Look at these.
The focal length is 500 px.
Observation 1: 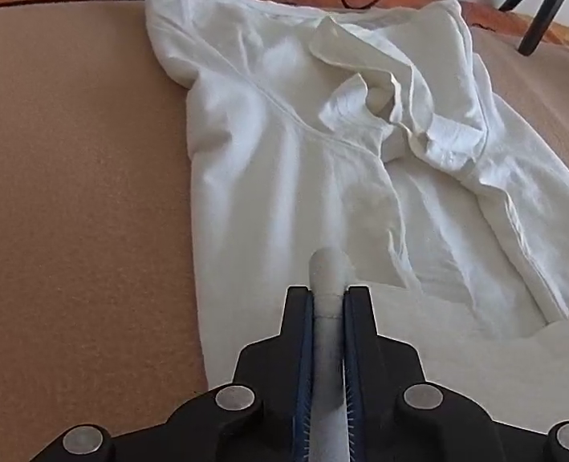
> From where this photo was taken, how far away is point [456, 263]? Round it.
21 centimeters
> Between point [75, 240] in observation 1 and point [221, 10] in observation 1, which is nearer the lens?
Point [75, 240] in observation 1
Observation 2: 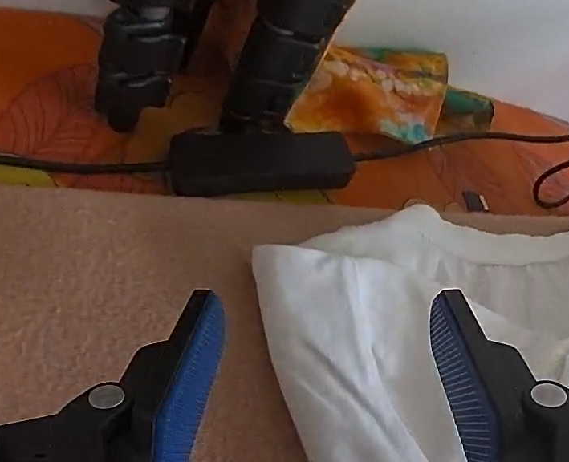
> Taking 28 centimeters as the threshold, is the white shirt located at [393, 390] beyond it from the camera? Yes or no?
No
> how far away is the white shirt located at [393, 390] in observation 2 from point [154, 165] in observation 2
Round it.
11 centimeters
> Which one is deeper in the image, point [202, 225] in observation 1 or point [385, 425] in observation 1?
Point [202, 225] in observation 1
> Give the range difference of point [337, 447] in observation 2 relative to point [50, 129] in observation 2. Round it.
-3 centimeters
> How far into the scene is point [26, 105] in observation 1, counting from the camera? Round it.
25 centimeters
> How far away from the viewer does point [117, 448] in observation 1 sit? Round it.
8 centimeters
